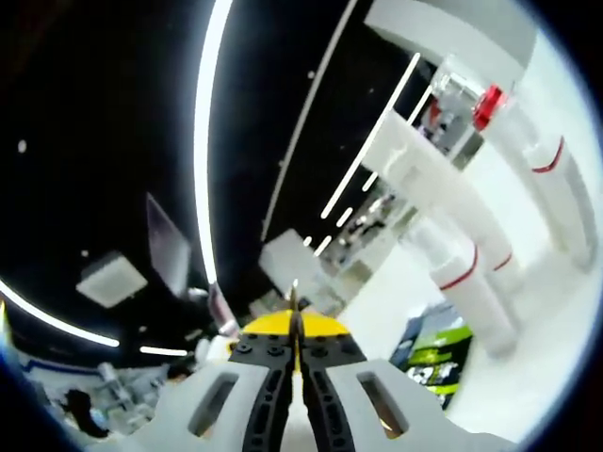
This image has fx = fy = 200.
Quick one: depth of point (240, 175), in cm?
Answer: Close to 284.0cm.
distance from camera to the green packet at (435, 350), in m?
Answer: Somewhere near 0.126m.
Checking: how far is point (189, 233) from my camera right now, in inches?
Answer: 108.5in from the camera.
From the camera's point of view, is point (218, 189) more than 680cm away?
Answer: Nope
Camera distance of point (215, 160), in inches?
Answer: I'd estimate 92.2in.
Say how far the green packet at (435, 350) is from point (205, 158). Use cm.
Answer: Around 221.8cm.
